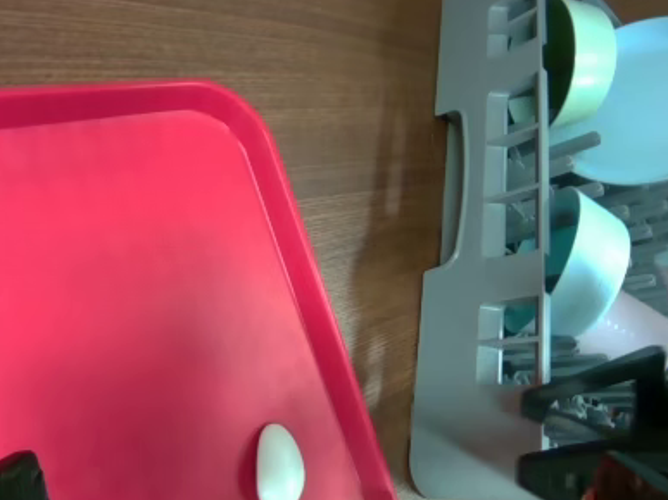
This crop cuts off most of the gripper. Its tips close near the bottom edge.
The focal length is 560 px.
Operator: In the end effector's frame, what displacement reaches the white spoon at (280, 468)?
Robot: 0.024 m left, 0.166 m down and 0.172 m forward.
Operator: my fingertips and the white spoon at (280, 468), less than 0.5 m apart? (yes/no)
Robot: Yes.
